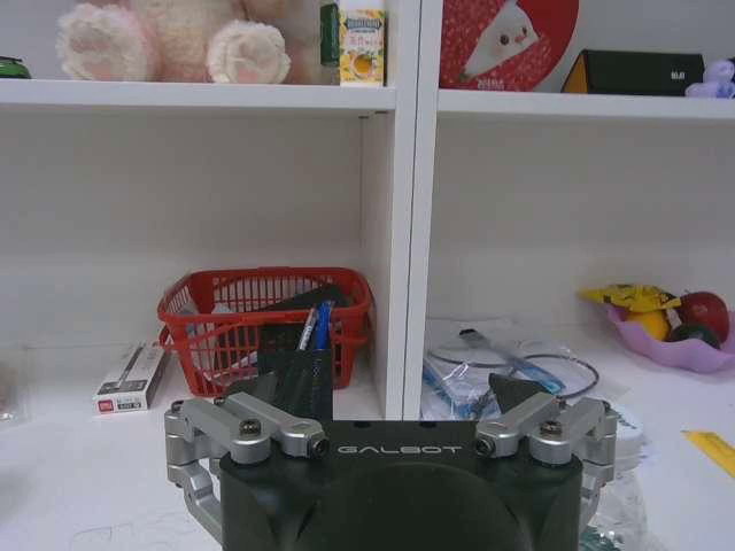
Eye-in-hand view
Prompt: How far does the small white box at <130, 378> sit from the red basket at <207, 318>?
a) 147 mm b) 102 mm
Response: a) 147 mm

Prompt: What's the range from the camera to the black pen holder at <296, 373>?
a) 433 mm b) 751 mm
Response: a) 433 mm

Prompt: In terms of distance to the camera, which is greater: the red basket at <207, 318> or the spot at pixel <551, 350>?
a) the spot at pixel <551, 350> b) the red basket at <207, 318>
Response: a) the spot at pixel <551, 350>

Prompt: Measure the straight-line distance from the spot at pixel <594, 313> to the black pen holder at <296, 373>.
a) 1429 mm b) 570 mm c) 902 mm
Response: b) 570 mm

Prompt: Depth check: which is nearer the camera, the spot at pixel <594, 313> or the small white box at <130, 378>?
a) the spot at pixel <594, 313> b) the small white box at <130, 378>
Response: b) the small white box at <130, 378>

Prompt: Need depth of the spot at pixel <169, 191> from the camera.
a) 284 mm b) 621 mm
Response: b) 621 mm

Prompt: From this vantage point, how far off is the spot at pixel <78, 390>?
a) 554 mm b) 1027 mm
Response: a) 554 mm

